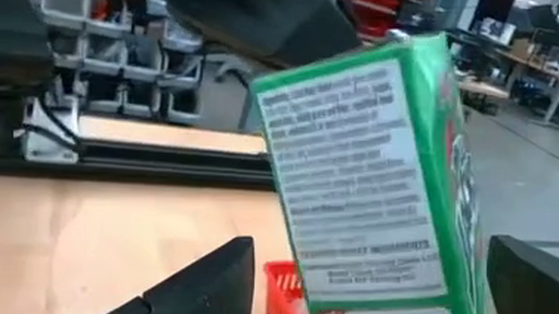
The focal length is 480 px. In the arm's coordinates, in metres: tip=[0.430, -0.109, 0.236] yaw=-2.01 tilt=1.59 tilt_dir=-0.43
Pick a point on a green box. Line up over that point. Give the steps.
Green box: pixel (379, 230)
Spot straight below the gripper: (369, 254)
Offset right in the image ≈ 0.001 m
Offset up in the image ≈ 0.004 m
Image right, in the arm's axes = (cos(yaw), sin(yaw)) = (cos(-2.01), sin(-2.01)) = (-0.425, -0.905)
Image up, in the arm's axes = (-sin(yaw), cos(yaw)) = (0.905, -0.425)
Move = offset right · image right + offset up · image up = 0.001 · (-0.425, -0.905) + 0.004 · (0.905, -0.425) = (0.003, -0.003) m
Target = tip + move = (0.430, -0.109) + (0.003, -0.003) = (0.433, -0.112) m
Distance to move = √(0.003² + (-0.003)²) = 0.004 m
Lined up before the move (within 0.02 m)? 0.004 < 0.02, so yes
